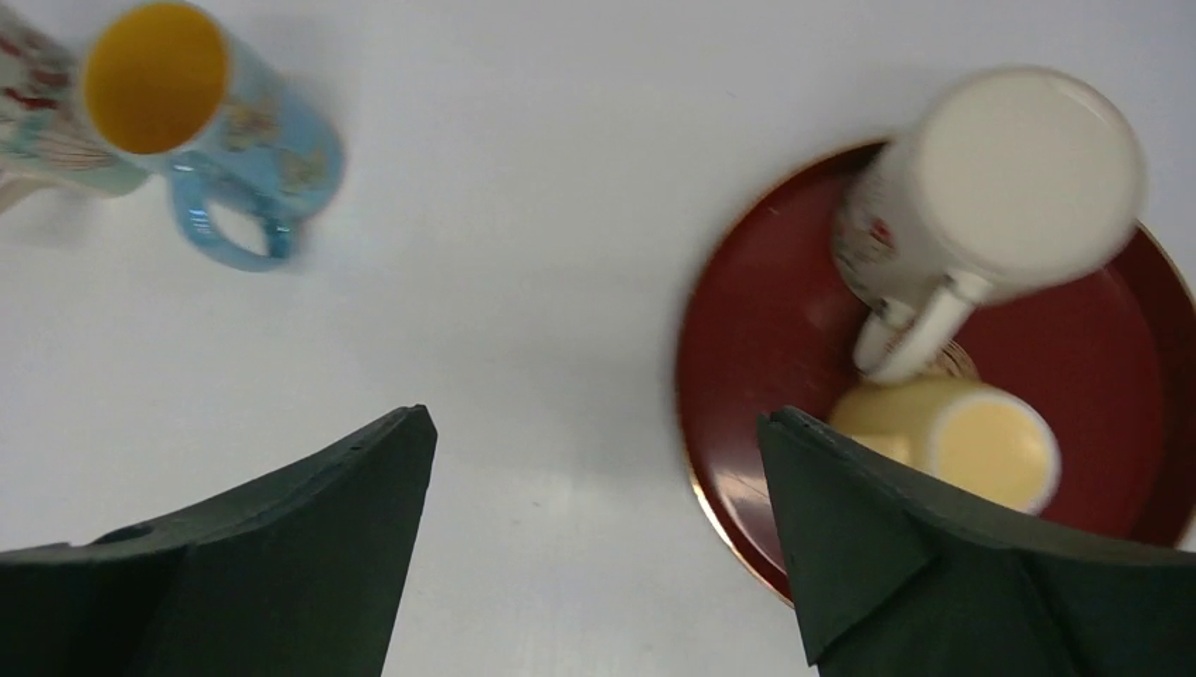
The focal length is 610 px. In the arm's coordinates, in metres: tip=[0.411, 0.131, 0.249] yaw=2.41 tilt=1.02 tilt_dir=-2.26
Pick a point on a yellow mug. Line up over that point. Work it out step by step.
Yellow mug: at (948, 426)
Where the gripper would land: (627, 423)
Gap right in the image ≈ 0.144 m
Gap up in the image ≈ -0.004 m
Image right, in the arm's axes = (cos(yaw), sin(yaw)) = (cos(2.41), sin(2.41)) = (-0.744, 0.668)
Image up, in the arm's axes = (-sin(yaw), cos(yaw)) = (-0.668, -0.744)
Move = gap right × image right + gap up × image up = 0.144 × (-0.744, 0.668) + (-0.004) × (-0.668, -0.744) = (-0.104, 0.099) m
New position = tip + move = (0.411, 0.131) + (-0.104, 0.099) = (0.307, 0.230) m
Length of the move = √((-0.104)² + 0.099²) = 0.144 m
Lined up before moving (within 0.02 m)? 0.144 ≥ 0.02, so no
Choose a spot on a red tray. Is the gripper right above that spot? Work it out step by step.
Red tray: at (1085, 346)
Where the gripper would land: (627, 423)
Gap right in the image ≈ 0.279 m
Gap up in the image ≈ 0.044 m
Image right, in the arm's axes = (cos(yaw), sin(yaw)) = (cos(2.41), sin(2.41)) = (-0.744, 0.668)
Image up, in the arm's axes = (-sin(yaw), cos(yaw)) = (-0.668, -0.744)
Move = gap right × image right + gap up × image up = 0.279 × (-0.744, 0.668) + 0.044 × (-0.668, -0.744) = (-0.237, 0.154) m
New position = tip + move = (0.411, 0.131) + (-0.237, 0.154) = (0.174, 0.285) m
Length of the move = √((-0.237)² + 0.154²) = 0.283 m
Lined up (within 0.02 m)? 0.283 ≥ 0.02, so no
